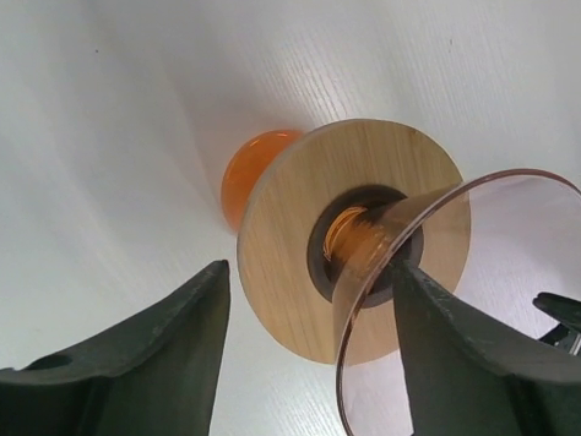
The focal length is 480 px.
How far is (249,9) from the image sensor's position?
30.0 centimetres

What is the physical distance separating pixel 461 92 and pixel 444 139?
0.038 meters

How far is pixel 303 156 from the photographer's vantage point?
0.197 metres

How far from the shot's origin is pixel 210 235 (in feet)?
1.078

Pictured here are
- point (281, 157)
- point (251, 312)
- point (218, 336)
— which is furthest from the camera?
point (251, 312)

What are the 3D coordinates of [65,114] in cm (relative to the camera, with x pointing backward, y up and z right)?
(-28.4, 6.0, -13.0)

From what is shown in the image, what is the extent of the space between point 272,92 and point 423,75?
0.116 m

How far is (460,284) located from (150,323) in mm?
177

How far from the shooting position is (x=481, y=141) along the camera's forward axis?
37.9 cm

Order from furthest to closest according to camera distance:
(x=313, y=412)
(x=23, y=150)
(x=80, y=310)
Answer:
(x=313, y=412), (x=80, y=310), (x=23, y=150)

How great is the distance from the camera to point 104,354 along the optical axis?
0.261 ft

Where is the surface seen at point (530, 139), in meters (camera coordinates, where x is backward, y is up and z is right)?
(-0.396, 0.067, 0.205)

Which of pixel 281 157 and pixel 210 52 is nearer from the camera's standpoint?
pixel 281 157

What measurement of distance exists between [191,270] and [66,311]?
8.1 cm

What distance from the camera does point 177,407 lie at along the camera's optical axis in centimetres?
9.5

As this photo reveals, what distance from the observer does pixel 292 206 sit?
0.658 feet

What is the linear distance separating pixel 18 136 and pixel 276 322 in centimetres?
18.8

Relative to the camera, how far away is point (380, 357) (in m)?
0.224

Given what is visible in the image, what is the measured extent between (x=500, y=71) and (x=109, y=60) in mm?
287

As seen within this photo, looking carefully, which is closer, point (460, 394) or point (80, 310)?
point (460, 394)

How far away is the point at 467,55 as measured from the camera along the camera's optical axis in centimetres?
35.5

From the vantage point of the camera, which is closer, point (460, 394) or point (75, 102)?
point (460, 394)

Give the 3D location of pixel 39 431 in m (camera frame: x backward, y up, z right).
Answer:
(-0.053, -0.023, -0.027)
